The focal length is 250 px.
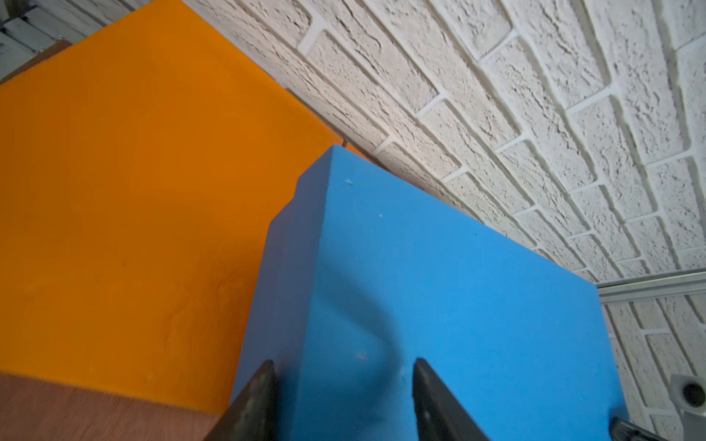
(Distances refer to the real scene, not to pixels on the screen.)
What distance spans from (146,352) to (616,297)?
37.35 inches

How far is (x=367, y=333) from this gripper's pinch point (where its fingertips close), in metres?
0.02

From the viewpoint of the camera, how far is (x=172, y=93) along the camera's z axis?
0.774 ft

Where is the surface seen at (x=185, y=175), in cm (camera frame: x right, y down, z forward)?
(-14.1, -4.2, 21.6)

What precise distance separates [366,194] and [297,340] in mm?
65

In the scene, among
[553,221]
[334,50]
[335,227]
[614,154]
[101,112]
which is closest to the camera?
[335,227]

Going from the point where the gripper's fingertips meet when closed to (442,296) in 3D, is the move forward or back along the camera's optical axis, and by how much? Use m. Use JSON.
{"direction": "forward", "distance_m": 0.023}

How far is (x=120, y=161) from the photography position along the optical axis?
189 mm

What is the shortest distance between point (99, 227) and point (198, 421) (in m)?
0.21

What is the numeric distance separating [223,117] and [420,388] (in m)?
0.29

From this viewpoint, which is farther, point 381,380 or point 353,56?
point 353,56

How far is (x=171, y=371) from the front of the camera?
0.17 m

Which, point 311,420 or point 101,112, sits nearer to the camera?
point 311,420

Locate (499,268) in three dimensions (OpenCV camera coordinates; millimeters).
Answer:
(95, 24, 155)

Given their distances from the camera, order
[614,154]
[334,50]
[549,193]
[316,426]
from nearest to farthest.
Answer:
[316,426] → [334,50] → [614,154] → [549,193]

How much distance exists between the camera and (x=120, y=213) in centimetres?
17.9

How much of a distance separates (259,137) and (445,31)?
240 millimetres

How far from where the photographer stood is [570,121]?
336mm

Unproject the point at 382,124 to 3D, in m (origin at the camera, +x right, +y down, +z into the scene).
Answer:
(0.053, -0.149, 0.384)

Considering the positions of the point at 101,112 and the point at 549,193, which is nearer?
the point at 101,112

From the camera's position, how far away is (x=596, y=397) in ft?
0.63

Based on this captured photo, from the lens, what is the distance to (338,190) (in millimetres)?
106

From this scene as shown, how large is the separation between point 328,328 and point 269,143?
0.846ft

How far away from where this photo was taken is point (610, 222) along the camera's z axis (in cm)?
46.9

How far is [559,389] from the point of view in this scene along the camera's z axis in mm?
159

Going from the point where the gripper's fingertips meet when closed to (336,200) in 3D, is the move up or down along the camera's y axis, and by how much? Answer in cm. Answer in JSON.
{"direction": "up", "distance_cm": 6.1}

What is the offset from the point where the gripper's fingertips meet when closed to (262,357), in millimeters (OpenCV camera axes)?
(-37, 3, 14)
